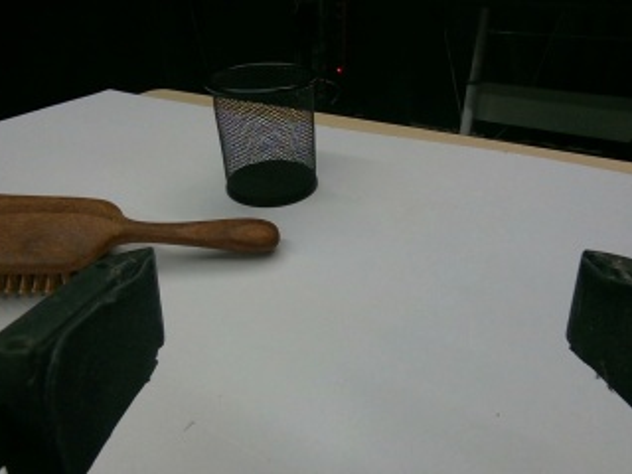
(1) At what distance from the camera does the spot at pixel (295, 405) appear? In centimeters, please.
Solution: 20.5
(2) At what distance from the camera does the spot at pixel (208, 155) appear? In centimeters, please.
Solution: 46.0
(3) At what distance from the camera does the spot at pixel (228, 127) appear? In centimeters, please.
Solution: 33.5
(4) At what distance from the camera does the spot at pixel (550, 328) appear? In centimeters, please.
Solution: 24.0
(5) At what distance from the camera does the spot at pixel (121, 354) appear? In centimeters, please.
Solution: 7.3
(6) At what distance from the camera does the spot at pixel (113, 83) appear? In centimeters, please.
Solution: 158.8
